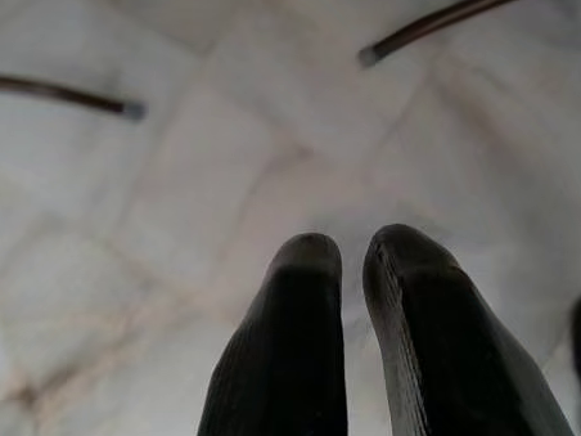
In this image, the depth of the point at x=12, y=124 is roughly 82 cm.
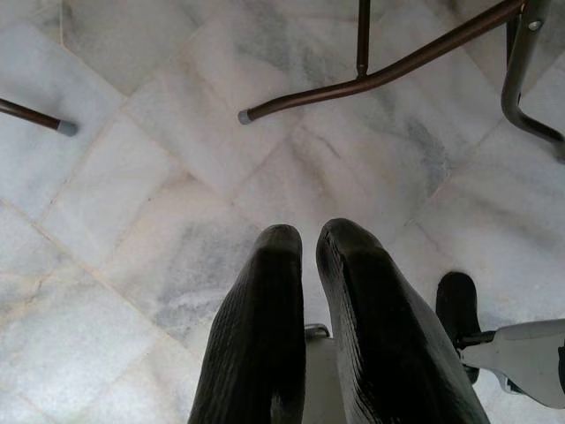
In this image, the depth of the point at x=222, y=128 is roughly 70 cm.
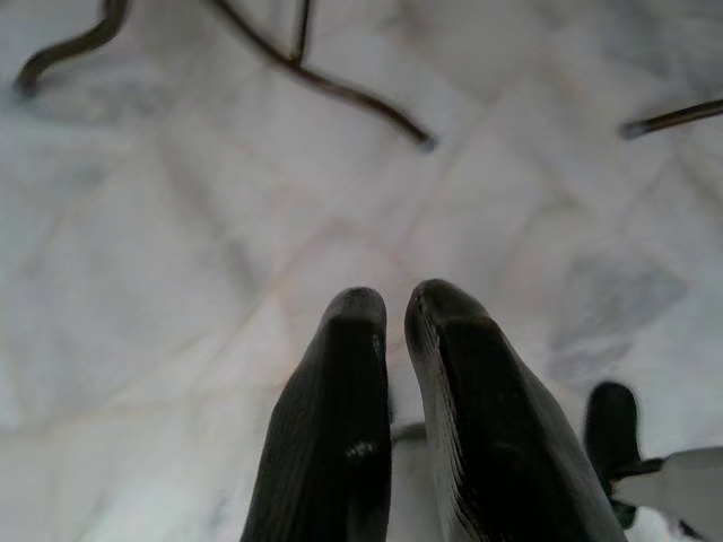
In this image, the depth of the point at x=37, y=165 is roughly 76 cm.
